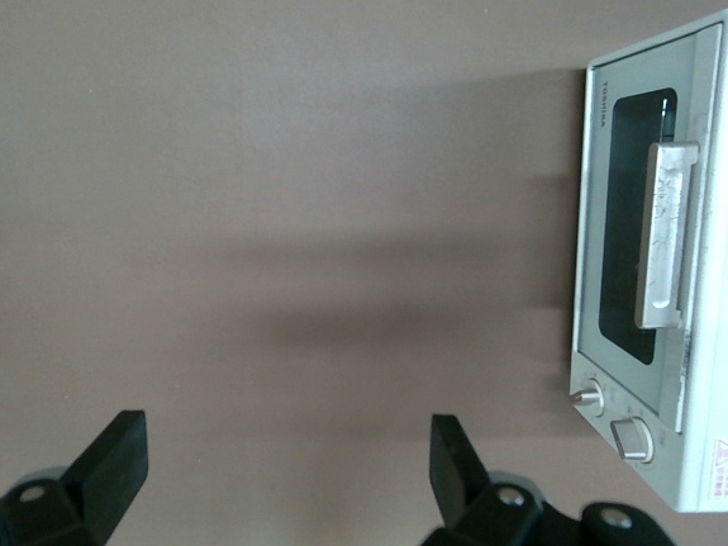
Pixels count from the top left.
If the knobs were pushed directly toward the centre of the photo, which way would it move in the image, left or right?
1) left 2) right

1)

Which direction in the picture, right or left, would the knobs travel if it were pushed directly away from the gripper?
1) right 2) left

1)

Would the handle sit on the left once the photo is rotated through 180 degrees?
1) no 2) yes

2)

If the robot collected items in top-down order as shown in the photo, which of the handle or the knobs would be collected earlier?
1) the handle 2) the knobs

1)

